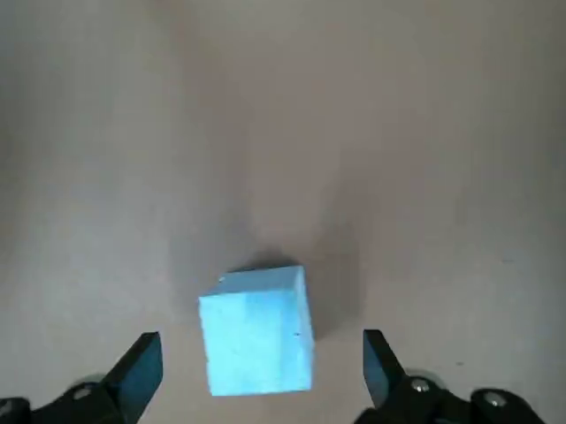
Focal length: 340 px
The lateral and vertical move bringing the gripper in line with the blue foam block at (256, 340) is seven millimetres to the left and twenty-two millimetres down.
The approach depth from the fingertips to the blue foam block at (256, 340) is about thirty-six millimetres.
